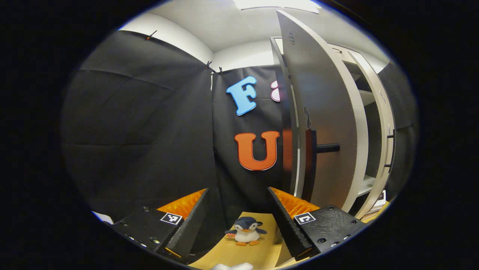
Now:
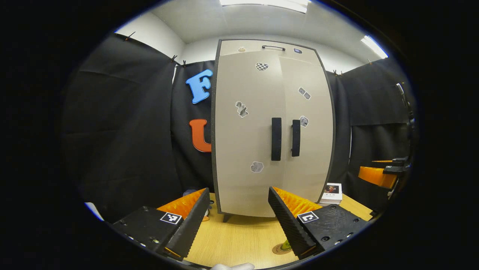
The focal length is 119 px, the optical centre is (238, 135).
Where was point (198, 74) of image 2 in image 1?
[240, 82]
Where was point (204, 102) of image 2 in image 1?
[252, 113]
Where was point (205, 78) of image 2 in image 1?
[248, 86]
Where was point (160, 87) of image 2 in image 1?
[198, 96]
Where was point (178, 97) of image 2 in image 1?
[219, 108]
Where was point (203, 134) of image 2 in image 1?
[252, 151]
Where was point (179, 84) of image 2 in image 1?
[218, 94]
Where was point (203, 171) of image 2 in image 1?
[250, 191]
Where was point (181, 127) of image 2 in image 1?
[225, 142]
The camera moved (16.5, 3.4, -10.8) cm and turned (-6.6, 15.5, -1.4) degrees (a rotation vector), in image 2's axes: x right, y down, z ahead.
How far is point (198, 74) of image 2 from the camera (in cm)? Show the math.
Match in image 1: (240, 82)
Lens distortion: too large to triangulate
Depth ≈ 97.6 cm
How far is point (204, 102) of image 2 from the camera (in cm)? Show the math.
Match in image 1: (252, 113)
Lens distortion: too large to triangulate
Depth ≈ 100.3 cm
